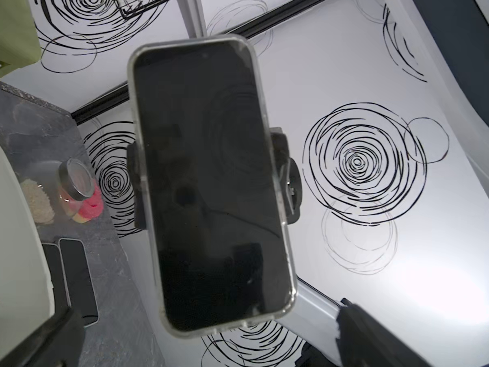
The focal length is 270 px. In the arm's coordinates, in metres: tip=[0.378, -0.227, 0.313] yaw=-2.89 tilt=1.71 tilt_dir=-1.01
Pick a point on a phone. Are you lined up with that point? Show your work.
Phone: at (210, 186)
Where the gripper would land if lowered vertically: left of the image
Gap right in the image ~ -0.027 m (as if seen from straight overhead; perspective puts the point's pixel right of the landing spot)
Gap up in the image ~ 0.063 m
Image right, in the arm's axes = (cos(yaw), sin(yaw)) = (cos(-2.89), sin(-2.89)) = (-0.969, -0.249)
Image up, in the arm's axes = (-sin(yaw), cos(yaw)) = (0.249, -0.969)
Move = gap right * image right + gap up * image up = -0.027 * (-0.969, -0.249) + 0.063 * (0.249, -0.969) = (0.042, -0.054) m
Target = tip + move = (0.378, -0.227) + (0.042, -0.054) = (0.420, -0.281) m
Length of the move = sqrt(0.042**2 + (-0.054)**2) = 0.068 m
Lined up (within 0.02 m)? 0.068 >= 0.02, so no
